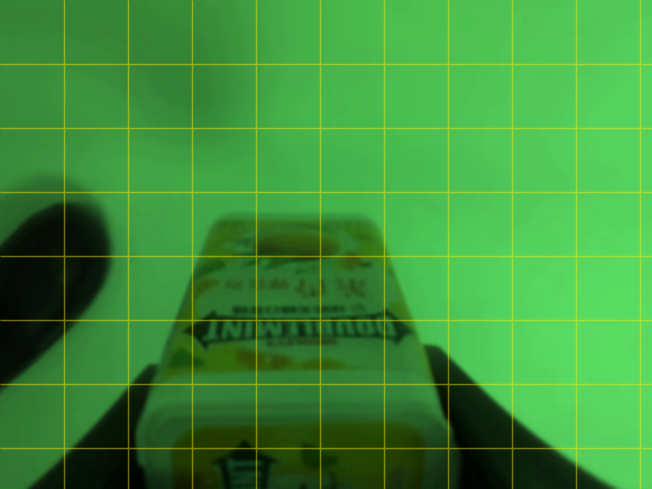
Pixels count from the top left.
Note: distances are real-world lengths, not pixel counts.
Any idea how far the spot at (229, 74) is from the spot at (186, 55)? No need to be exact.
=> About 18 mm
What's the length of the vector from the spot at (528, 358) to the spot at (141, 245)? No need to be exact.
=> About 183 mm
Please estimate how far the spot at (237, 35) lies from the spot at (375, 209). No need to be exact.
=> About 90 mm
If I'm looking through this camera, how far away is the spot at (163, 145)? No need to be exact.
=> About 265 mm
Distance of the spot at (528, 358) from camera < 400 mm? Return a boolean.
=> True
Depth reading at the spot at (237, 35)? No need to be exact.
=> About 251 mm
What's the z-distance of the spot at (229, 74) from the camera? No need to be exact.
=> About 256 mm
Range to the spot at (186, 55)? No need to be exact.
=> About 254 mm
